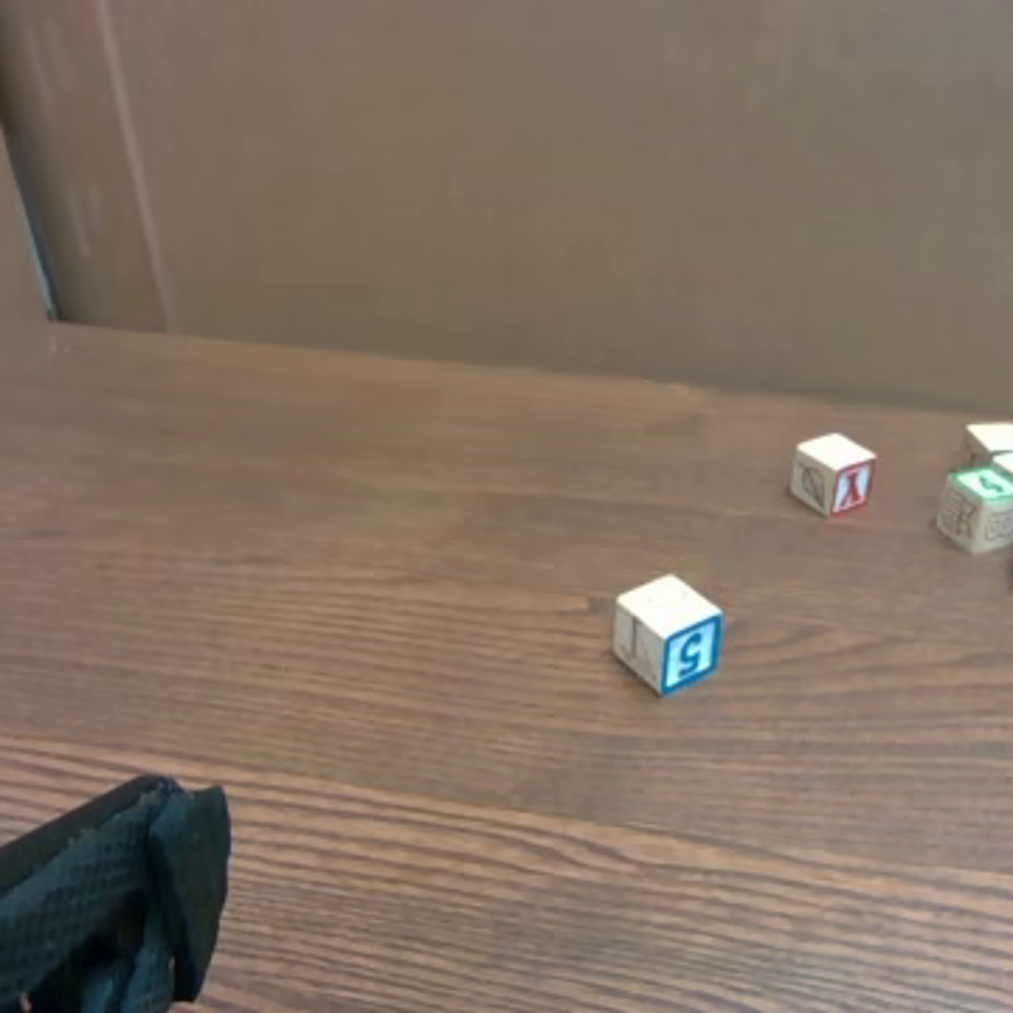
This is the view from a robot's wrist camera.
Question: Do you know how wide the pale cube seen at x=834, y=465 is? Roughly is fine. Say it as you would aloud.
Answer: Four centimetres

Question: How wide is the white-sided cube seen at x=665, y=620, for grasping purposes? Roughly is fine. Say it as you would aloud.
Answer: Five centimetres

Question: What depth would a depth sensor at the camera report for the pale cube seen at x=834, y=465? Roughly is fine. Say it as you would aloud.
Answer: Forty-seven centimetres

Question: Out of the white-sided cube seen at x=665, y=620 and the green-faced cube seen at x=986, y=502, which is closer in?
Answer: The white-sided cube

